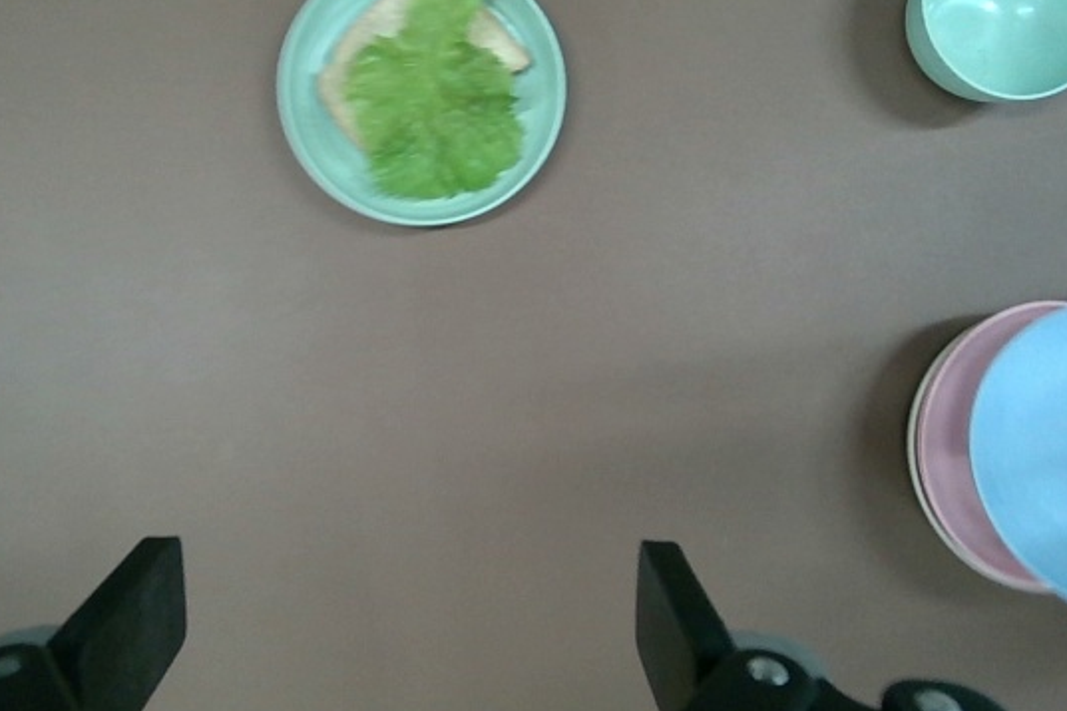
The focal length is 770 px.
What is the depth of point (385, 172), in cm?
54.6
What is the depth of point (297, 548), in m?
0.544
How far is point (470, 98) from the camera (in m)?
0.539
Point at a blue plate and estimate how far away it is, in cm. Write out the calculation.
Location: (1030, 425)
Endpoints: (1029, 327), (1029, 570)
Size in pixels = 570 - 327 = 243 px
True size ≈ 15.8 cm
Depth = focal length * true size / size in pixels = 770 * 15.8 / 243 = 50.1 cm
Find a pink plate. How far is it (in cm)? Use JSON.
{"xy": [944, 405], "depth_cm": 53.0}
